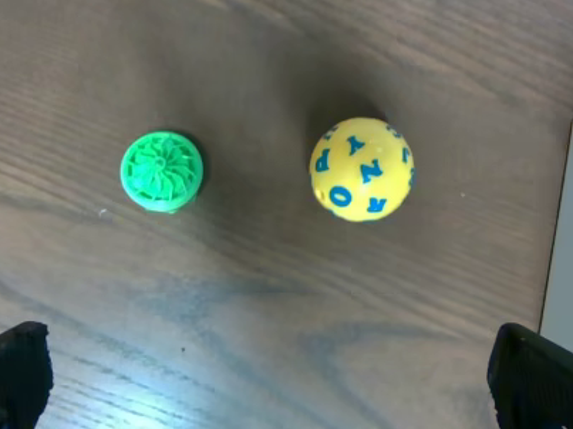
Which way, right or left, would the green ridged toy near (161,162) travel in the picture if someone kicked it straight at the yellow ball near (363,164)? right
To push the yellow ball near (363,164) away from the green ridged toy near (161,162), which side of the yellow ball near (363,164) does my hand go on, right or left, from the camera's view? left
